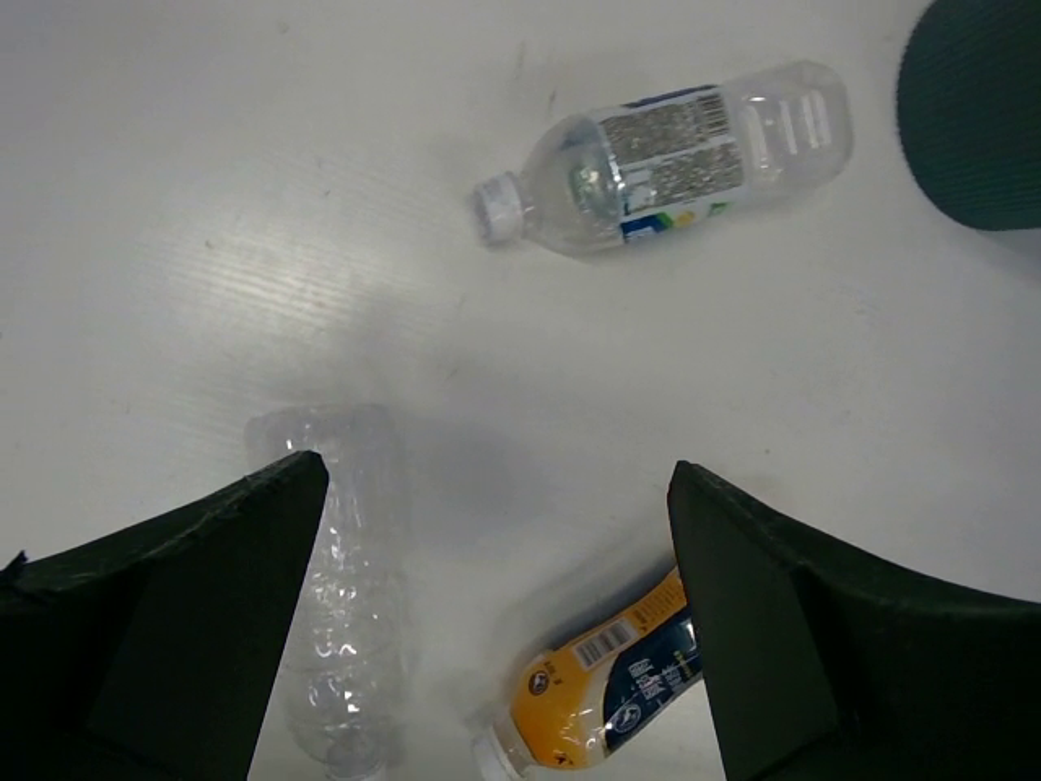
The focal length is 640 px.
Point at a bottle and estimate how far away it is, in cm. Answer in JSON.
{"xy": [630, 171], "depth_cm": 29.7}
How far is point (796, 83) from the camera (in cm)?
31.8
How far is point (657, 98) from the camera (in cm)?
30.8
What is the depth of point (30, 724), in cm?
6.3
